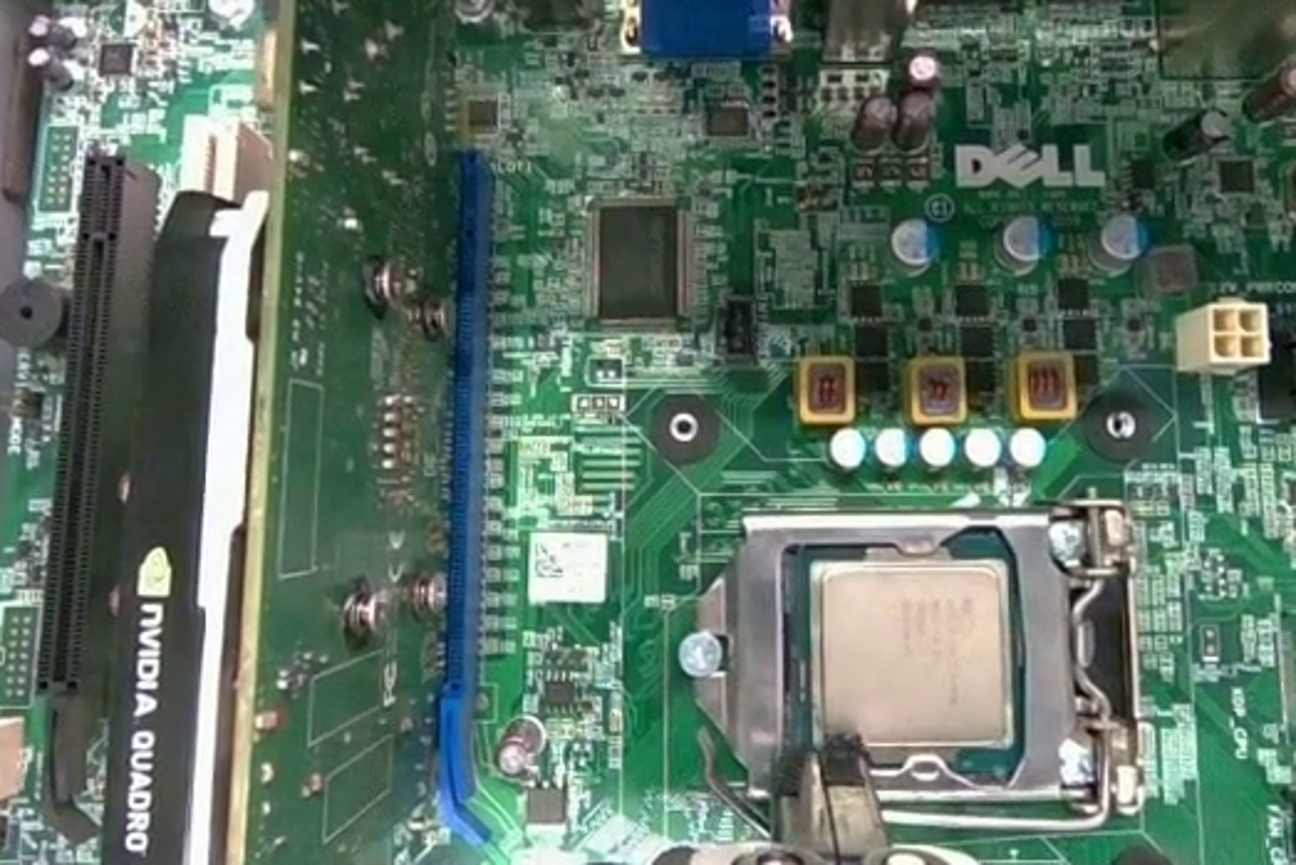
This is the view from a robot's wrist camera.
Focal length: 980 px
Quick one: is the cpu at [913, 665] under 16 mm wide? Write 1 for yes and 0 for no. 0
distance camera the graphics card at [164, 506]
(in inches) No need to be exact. 4 in
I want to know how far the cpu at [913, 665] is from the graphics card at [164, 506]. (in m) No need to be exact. 0.11 m
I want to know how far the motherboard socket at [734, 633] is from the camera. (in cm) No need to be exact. 16 cm
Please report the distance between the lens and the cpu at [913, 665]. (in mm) 159 mm
